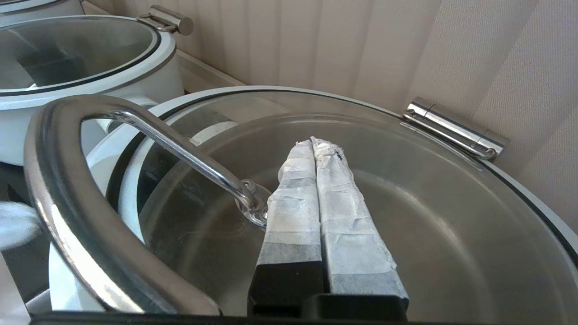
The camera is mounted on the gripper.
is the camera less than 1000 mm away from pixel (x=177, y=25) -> Yes.
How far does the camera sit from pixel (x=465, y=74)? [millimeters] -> Looks like 315 mm.
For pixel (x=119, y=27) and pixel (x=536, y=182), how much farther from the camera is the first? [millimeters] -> Around 235 mm, I think.
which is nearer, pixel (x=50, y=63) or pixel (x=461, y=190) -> Pixel (x=461, y=190) is in front.
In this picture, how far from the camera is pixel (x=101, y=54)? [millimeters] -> It's about 562 mm away.
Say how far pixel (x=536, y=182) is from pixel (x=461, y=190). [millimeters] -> 104 mm
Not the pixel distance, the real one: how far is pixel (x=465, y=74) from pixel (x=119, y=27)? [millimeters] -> About 588 mm, straight-line.
